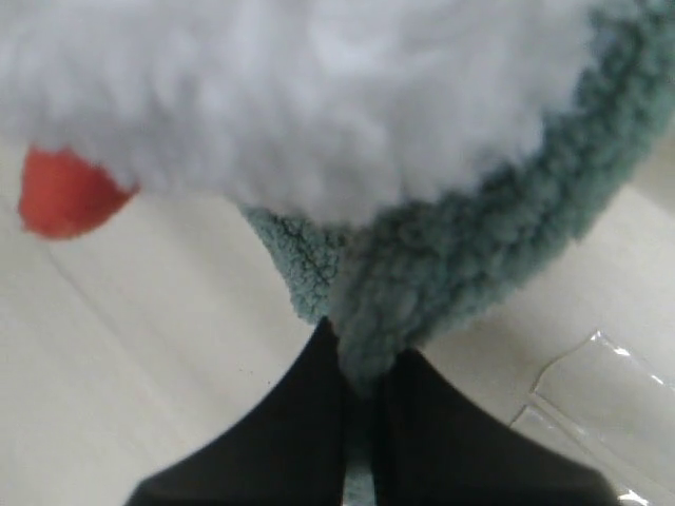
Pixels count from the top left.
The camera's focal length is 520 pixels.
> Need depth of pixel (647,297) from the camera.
Around 15.8 cm.
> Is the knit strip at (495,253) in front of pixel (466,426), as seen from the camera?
no
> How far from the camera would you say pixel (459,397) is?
The camera is 7.9 cm from pixel (459,397).
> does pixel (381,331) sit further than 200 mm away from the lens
no
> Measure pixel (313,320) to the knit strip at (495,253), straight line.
Estimated: 9.5 cm.
